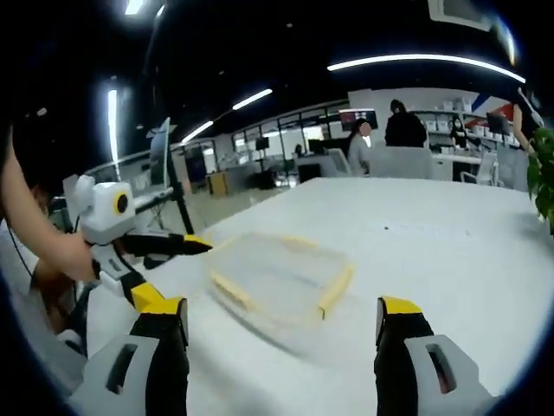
[request] Find the distance between the surface at x=223, y=70 and the surface at x=315, y=279. Measure in metres. No need to be exact.
[reply] Between the surface at x=223, y=70 and the surface at x=315, y=279, the distance is 3.8 m.
[request] What is the distance between the camera and the surface at x=287, y=113? Measure in metres. No need to be exact.
[reply] The z-distance from the camera to the surface at x=287, y=113 is 4.9 m.
[request] what depth is the surface at x=253, y=182 at
Measure in metres. No need to be exact.
[reply] The range from the camera to the surface at x=253, y=182 is 4.8 m.
[request] Looking at this photo, what's the depth of the surface at x=235, y=189? Measure in metres. No need to be exact.
[reply] Relative to the camera, the surface at x=235, y=189 sits at a depth of 4.6 m.
[request] How far is the surface at x=194, y=176 located from the surface at x=287, y=113? Measure in metres. No need to be exact.
[reply] The distance of the surface at x=194, y=176 from the surface at x=287, y=113 is about 3.3 m.
